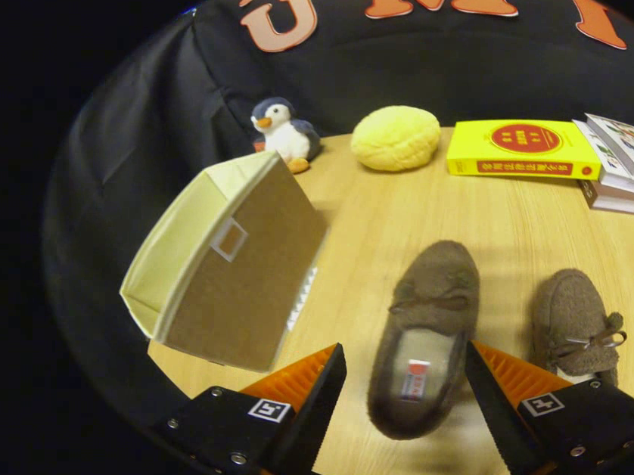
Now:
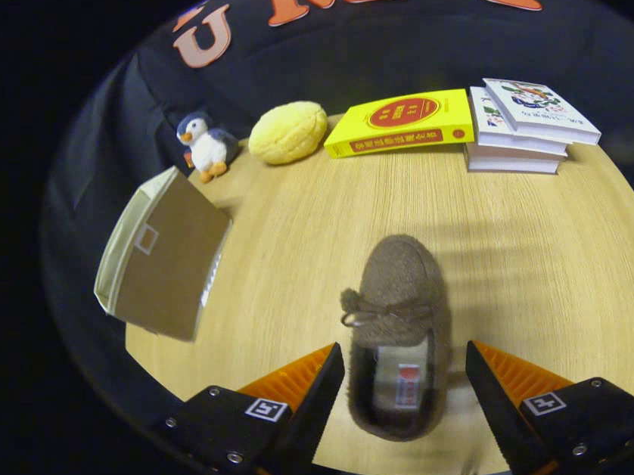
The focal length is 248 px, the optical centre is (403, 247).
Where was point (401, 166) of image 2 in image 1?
[529, 194]
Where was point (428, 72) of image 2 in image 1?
[529, 98]
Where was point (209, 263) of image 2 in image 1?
[300, 276]
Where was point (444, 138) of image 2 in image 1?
[573, 172]
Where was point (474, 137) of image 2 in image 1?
[599, 176]
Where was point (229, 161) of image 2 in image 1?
[310, 159]
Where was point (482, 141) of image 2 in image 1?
[604, 180]
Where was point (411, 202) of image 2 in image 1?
[551, 234]
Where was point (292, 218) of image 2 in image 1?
[418, 236]
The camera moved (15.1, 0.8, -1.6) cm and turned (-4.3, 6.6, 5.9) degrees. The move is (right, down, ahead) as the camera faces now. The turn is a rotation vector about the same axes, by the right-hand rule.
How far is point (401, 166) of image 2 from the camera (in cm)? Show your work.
Match in image 1: (529, 194)
Lens distortion: too large to triangulate
Depth ≈ 37.1 cm
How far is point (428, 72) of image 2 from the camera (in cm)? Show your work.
Match in image 1: (529, 98)
Lens distortion: too large to triangulate
Depth ≈ 45.2 cm
